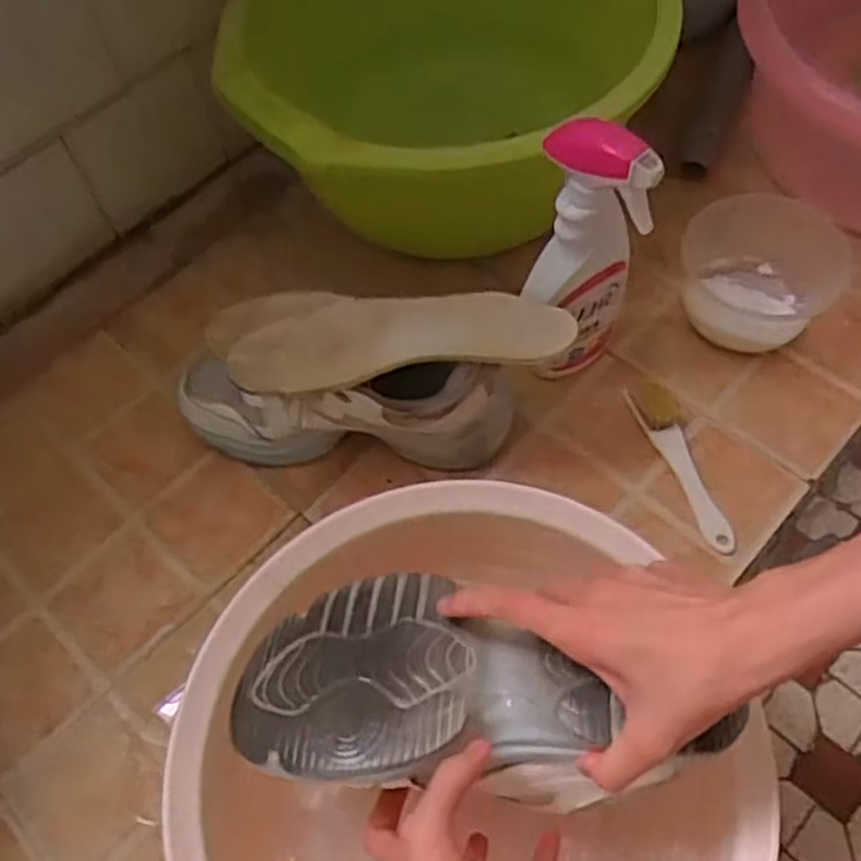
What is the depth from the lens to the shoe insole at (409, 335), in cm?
59.2
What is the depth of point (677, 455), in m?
0.648
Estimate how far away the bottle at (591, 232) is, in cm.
61.2
